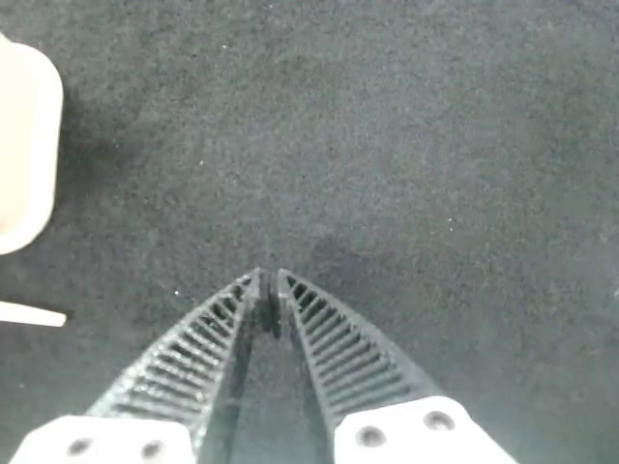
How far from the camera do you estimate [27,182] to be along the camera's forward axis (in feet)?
0.467

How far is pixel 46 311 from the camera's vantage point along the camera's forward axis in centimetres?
14.0

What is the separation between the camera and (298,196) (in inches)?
5.82

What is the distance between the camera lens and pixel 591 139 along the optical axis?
155 mm

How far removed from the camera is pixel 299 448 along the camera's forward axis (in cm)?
13.8

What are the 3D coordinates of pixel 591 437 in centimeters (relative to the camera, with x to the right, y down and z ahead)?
(9.4, 6.9, 14.3)

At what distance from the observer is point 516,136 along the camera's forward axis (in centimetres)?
15.4

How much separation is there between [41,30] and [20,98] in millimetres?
26

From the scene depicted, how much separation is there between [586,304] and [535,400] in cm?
3.6

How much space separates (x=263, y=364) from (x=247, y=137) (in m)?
0.075

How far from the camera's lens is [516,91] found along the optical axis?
15.6cm

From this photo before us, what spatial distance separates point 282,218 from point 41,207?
78 millimetres

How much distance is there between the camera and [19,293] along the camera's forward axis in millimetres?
140

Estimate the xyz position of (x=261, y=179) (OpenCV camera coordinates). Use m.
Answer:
(-0.014, -0.016, 0.148)

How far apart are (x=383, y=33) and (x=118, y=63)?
92mm

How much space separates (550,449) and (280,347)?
94 mm

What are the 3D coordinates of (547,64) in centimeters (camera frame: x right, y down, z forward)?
(8.7, -5.8, 15.7)

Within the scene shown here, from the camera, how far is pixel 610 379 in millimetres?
145
